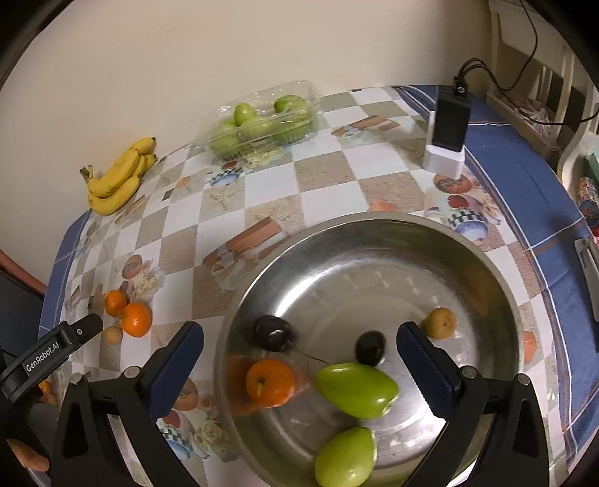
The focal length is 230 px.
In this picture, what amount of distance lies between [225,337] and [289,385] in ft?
0.198

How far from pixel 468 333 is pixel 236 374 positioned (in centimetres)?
18.7

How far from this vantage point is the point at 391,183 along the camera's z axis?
23.0cm

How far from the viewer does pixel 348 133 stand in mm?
287

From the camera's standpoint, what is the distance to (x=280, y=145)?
303 mm

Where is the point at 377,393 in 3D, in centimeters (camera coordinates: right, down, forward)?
(4.9, 8.4, 11.8)

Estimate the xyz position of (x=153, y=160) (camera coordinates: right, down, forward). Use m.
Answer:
(-0.331, -0.222, 0.414)

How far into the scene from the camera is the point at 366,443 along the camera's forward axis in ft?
0.354

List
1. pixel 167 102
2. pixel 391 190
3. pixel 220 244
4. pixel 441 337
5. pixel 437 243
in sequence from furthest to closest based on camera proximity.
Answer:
pixel 167 102 > pixel 220 244 > pixel 391 190 > pixel 437 243 > pixel 441 337

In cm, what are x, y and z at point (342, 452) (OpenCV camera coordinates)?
(2.8, 12.4, 10.5)

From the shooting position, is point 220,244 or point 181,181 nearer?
point 220,244

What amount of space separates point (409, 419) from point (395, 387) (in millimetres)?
45

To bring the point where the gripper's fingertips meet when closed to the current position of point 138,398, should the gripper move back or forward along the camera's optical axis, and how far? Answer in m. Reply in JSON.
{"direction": "back", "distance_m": 0.082}

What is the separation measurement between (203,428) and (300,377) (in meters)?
0.110

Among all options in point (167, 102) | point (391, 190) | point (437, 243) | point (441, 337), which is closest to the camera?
point (441, 337)

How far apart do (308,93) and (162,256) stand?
1.095 ft

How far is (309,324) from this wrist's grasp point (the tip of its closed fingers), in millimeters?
57

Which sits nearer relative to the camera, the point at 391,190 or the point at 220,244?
the point at 391,190

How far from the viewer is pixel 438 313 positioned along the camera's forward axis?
14.0cm

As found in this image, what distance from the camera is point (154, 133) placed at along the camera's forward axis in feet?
1.218

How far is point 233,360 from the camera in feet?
0.522

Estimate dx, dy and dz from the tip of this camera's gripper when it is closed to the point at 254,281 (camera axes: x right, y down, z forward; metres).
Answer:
(-0.036, -0.017, 0.049)

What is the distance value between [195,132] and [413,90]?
0.449 meters

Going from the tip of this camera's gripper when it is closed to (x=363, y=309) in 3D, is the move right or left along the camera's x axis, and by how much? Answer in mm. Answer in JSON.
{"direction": "right", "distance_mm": 52}

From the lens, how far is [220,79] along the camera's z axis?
1.032ft

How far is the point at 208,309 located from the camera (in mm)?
214

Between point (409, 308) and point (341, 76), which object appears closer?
point (409, 308)
